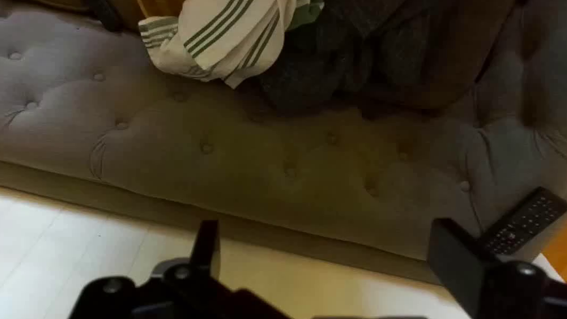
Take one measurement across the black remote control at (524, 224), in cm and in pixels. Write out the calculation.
Actual span ≈ 6.0 cm
Edge pixels: (512, 208), (534, 237)
Span in the image = √((534 - 512)² + (237 - 208)²) = 36 px
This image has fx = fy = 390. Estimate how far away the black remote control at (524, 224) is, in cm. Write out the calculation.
Distance from the camera = focal length · actual span / span in the image = 390 · 6.0 / 36 = 65.0 cm
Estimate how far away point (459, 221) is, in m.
0.695
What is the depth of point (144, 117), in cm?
71.1
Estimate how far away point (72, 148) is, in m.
0.648
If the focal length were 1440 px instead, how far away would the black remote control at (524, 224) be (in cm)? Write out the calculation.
Distance from the camera = focal length · actual span / span in the image = 1440 · 6.0 / 36 = 240.0 cm
